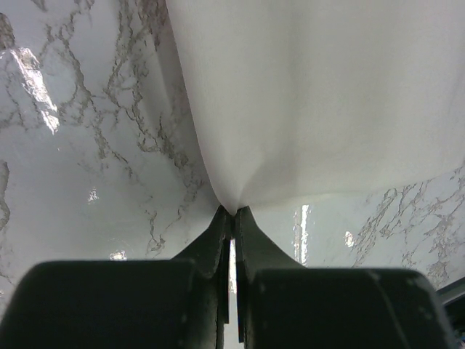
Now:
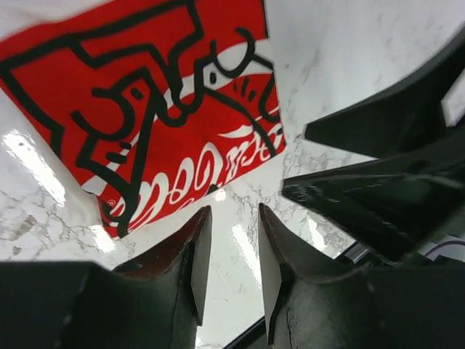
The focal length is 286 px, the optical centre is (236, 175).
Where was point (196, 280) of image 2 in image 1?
on the gripper
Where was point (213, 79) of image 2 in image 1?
out of view
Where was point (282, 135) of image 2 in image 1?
out of view
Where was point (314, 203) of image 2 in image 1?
moved
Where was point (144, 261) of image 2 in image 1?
on the gripper
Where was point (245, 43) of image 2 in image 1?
out of view
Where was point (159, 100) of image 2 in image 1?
out of view
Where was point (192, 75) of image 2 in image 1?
out of view
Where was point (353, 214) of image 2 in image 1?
moved
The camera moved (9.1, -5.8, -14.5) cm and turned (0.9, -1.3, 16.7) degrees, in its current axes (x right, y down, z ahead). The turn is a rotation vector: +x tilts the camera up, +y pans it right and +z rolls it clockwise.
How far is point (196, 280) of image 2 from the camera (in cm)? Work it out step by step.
Same point in image 1: it moves with the camera, so can't triangulate
Estimated depth ≈ 9.2 cm
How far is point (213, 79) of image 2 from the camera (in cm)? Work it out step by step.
Same point in image 1: out of view, so can't triangulate
Estimated depth ≈ 22.5 cm
